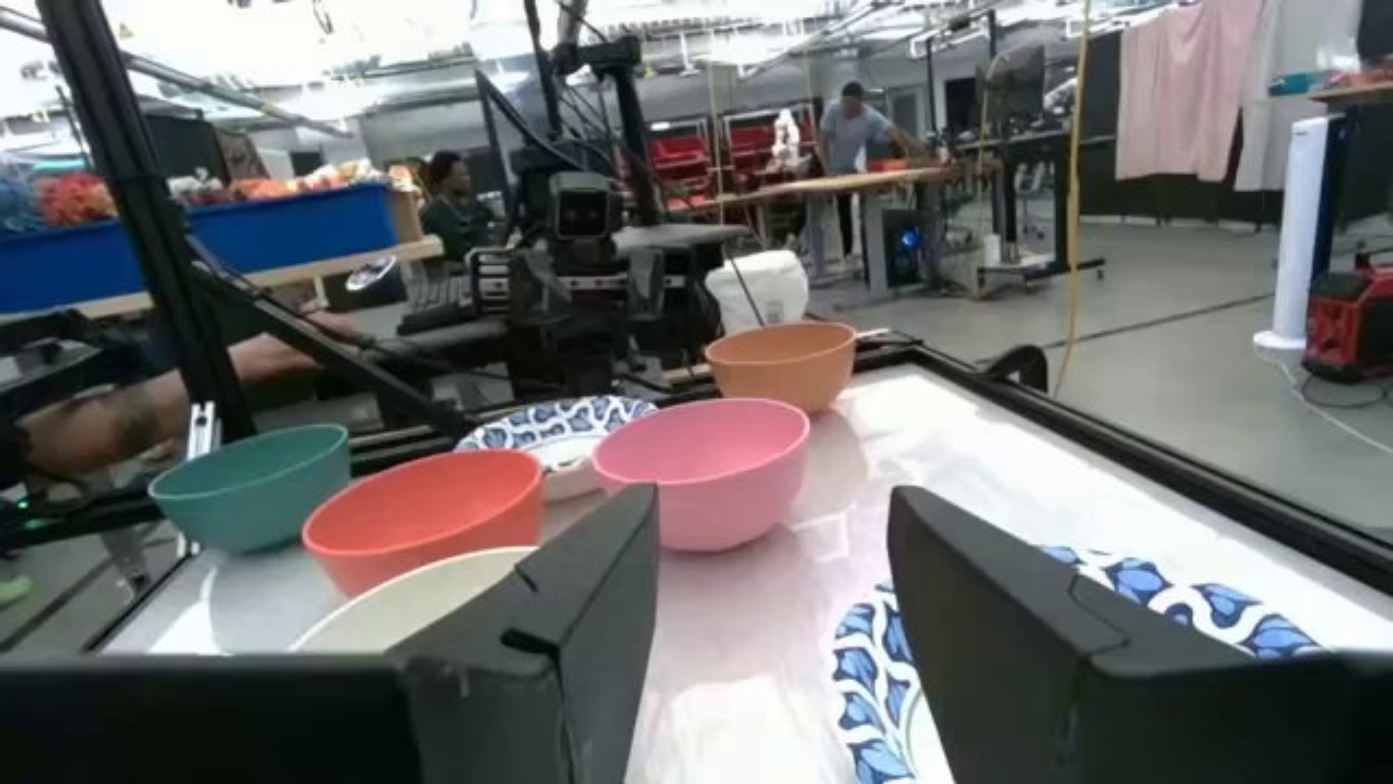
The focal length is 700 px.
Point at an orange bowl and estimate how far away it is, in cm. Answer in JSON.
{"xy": [752, 366], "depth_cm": 55.6}
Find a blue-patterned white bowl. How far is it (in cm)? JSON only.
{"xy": [558, 427], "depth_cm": 57.1}
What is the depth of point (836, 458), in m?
0.517
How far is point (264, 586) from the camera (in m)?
0.448
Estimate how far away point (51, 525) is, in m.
0.547
